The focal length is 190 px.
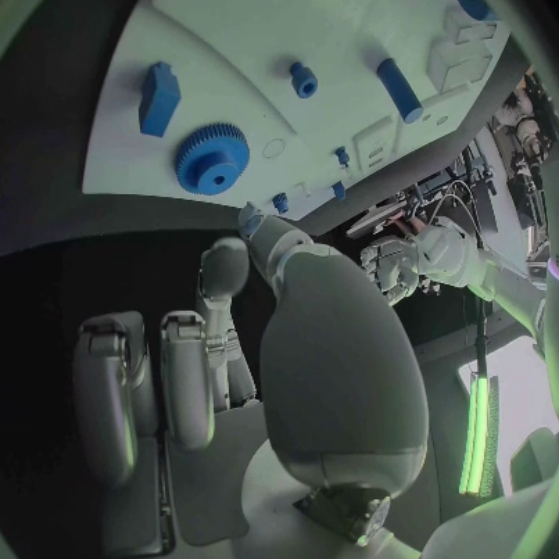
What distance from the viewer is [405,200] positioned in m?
1.356

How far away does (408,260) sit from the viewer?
1.092 feet

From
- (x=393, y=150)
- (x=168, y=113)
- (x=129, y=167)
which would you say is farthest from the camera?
(x=393, y=150)

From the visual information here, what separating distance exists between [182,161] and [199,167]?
13mm

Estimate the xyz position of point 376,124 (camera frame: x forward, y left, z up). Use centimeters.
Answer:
(18.3, -11.9, 14.9)

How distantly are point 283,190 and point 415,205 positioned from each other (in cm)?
148.1

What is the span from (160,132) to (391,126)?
25.4cm

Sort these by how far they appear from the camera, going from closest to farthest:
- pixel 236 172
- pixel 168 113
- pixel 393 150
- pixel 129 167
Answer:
pixel 168 113 → pixel 129 167 → pixel 236 172 → pixel 393 150

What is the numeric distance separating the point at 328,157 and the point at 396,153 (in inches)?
6.28

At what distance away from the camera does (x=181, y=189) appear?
0.157 metres

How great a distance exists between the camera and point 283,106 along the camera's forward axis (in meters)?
0.122

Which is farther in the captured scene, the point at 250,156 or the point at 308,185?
the point at 308,185

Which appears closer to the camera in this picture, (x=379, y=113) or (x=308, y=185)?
(x=379, y=113)

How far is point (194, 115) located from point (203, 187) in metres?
0.047

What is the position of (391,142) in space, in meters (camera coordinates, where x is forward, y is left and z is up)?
(0.227, -0.169, 0.164)

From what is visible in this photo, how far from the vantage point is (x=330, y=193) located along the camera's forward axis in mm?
367

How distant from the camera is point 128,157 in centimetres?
9.2

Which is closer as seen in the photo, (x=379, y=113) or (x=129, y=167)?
(x=129, y=167)

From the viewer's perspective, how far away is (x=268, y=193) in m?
0.251

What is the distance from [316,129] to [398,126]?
13.3 centimetres

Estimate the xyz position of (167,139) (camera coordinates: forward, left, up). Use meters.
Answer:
(0.101, 0.074, 0.079)

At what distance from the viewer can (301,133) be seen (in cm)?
16.2

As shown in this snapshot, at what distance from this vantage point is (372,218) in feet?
5.102
